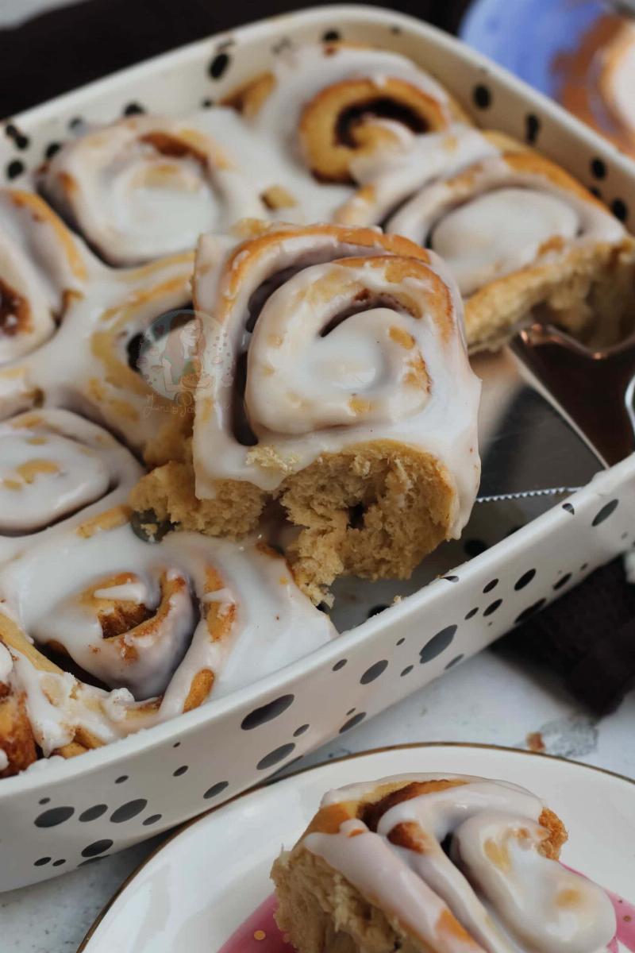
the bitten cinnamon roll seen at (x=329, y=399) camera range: 43.9 cm
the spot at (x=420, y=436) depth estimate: 43.7 cm
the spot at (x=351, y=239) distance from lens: 47.0 cm
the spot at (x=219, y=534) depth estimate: 45.9 cm
